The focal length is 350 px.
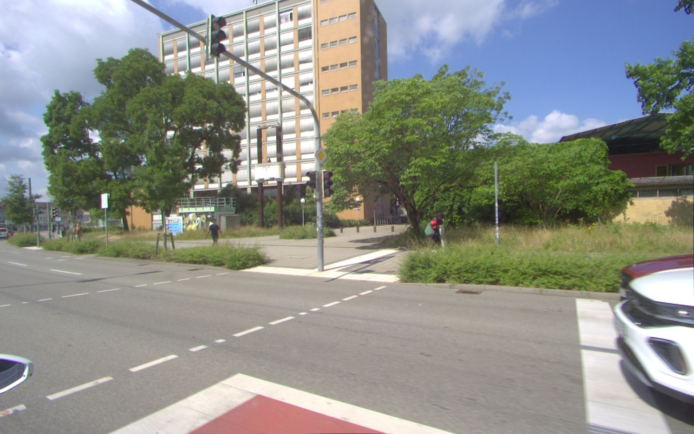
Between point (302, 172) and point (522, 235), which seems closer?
point (522, 235)

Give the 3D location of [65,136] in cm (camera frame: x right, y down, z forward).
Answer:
(-2978, -882, 3744)

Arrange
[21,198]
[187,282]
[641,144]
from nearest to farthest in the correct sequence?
[187,282], [21,198], [641,144]

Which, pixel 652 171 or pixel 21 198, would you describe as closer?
pixel 21 198

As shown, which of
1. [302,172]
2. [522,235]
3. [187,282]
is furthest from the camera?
[302,172]

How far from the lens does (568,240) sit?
13.9 meters

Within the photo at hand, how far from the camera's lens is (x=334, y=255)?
15.2 meters

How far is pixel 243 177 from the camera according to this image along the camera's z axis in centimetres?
6495

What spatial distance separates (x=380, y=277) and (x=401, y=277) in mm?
789

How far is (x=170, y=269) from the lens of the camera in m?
13.2

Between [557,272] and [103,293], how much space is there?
10.4 metres

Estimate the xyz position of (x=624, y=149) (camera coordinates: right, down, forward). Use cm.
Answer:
(3855, -992, 4942)

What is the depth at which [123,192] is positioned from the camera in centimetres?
3570

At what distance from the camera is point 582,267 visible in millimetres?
7545

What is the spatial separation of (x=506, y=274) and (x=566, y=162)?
559 inches

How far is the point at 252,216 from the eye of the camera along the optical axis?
42488 mm

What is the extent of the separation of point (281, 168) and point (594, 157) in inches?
1046

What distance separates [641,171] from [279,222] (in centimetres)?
4218

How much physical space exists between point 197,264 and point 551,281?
39.0ft

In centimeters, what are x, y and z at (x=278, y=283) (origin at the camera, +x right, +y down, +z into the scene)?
(-190, 159, 974)

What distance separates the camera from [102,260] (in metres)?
17.1

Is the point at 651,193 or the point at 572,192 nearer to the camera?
the point at 572,192

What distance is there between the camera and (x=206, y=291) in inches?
336
